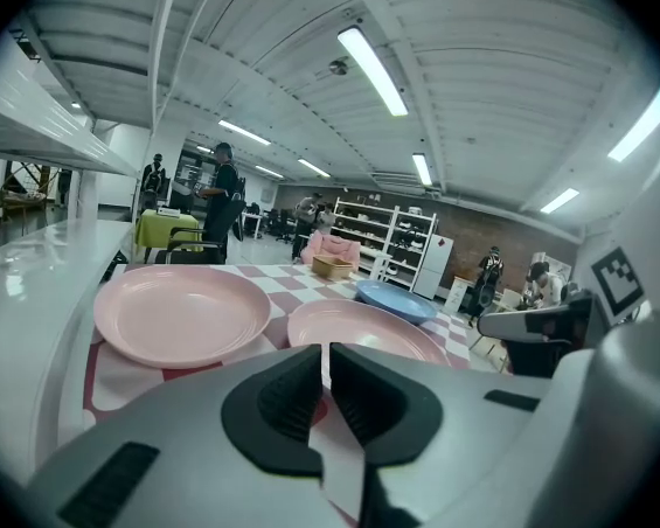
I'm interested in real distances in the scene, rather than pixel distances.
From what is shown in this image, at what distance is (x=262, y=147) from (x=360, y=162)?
294.8cm

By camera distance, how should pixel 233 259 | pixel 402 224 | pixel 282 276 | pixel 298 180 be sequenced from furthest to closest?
pixel 298 180
pixel 402 224
pixel 233 259
pixel 282 276

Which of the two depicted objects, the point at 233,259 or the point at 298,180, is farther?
the point at 298,180

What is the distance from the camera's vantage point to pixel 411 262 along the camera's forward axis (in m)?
4.30

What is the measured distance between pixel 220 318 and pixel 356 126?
3.60 meters

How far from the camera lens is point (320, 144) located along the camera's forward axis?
368.3 centimetres

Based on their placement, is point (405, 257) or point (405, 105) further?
point (405, 257)

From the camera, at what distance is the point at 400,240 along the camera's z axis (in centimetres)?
441.1

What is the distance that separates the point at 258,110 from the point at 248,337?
4061mm

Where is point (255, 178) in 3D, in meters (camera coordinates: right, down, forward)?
(-2.552, -2.952, 5.378)

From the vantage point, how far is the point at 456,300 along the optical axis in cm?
356.4

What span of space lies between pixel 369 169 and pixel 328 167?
4.655ft

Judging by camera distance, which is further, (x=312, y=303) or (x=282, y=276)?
(x=282, y=276)

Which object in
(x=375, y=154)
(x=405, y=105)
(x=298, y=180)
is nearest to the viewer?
(x=405, y=105)

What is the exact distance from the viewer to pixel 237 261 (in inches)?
111.52

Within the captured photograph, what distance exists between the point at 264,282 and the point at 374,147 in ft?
13.04

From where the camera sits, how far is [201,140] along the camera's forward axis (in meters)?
3.87

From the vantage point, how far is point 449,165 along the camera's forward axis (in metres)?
2.92

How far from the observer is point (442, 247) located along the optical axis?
12.291ft

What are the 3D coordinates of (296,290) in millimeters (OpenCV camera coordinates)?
(-85, 66, 435)

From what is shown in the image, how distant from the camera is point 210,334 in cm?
19.8

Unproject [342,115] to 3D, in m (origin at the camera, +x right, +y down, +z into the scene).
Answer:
(0.236, -2.508, 2.423)

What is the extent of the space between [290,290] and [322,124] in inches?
141.88
